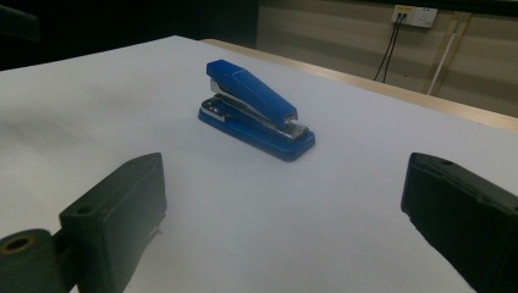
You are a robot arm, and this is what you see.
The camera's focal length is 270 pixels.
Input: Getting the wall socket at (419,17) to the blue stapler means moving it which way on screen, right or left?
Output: Left.
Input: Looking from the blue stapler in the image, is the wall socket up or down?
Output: Up.
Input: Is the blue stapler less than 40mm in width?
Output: No.
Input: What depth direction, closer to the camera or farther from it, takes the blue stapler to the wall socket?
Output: Farther.
